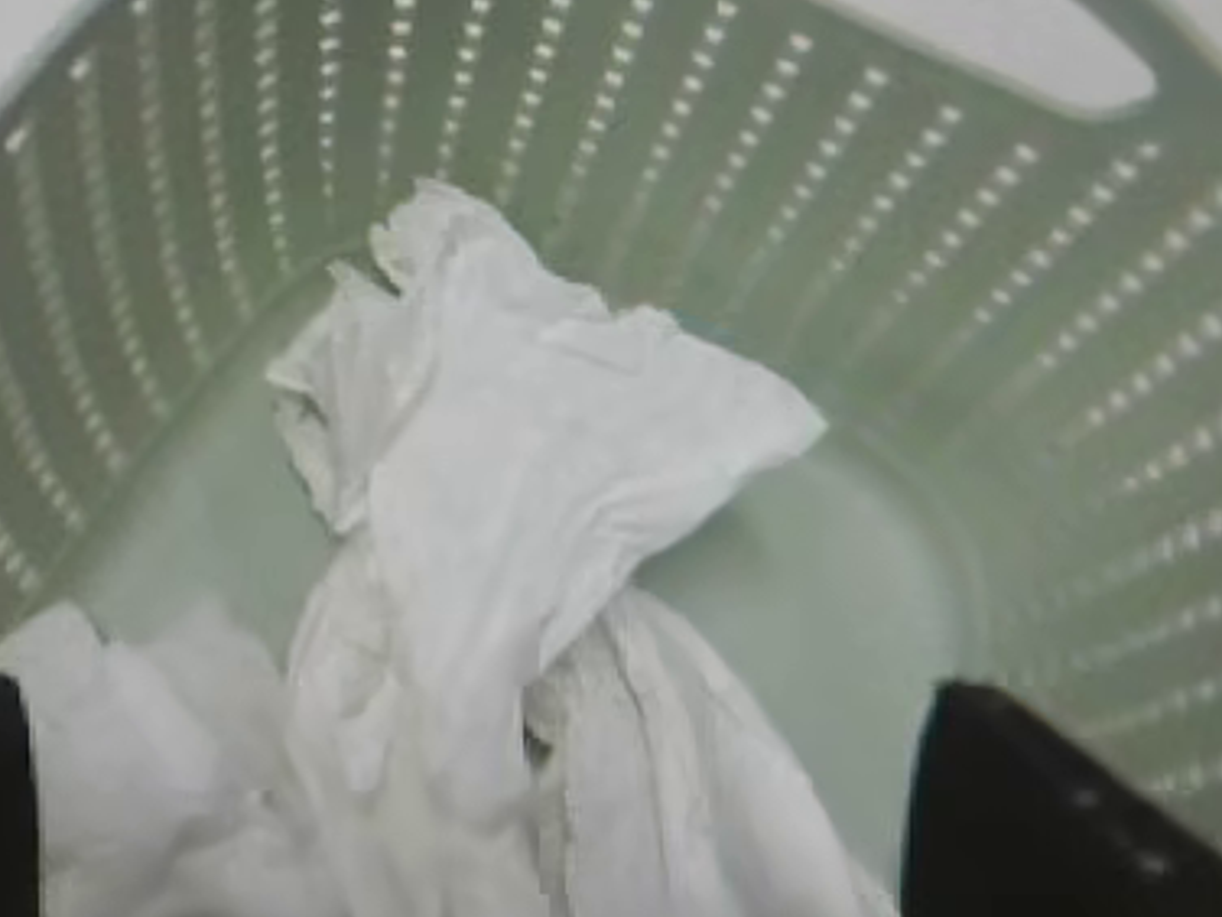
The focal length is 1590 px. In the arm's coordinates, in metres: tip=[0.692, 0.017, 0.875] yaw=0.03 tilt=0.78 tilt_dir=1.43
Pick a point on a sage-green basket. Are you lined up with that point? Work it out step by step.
Sage-green basket: at (128, 248)
Spot straight below the gripper: (354, 909)
Offset right in the image ≈ -0.034 m
Offset up in the image ≈ 0.084 m
Image right, in the arm's axes = (cos(yaw), sin(yaw)) = (cos(0.03), sin(0.03)) = (1.000, 0.030)
Image up, in the arm's axes = (-sin(yaw), cos(yaw)) = (-0.030, 1.000)
Move = offset right * image right + offset up * image up = -0.034 * (1.000, 0.030) + 0.084 * (-0.030, 1.000) = (-0.037, 0.083) m
Target = tip + move = (0.692, 0.017) + (-0.037, 0.083) = (0.655, 0.100) m
Distance to move = sqrt((-0.037)^2 + 0.083^2) = 0.091 m
Lined up (within 0.02 m)? 0.091 >= 0.02, so no
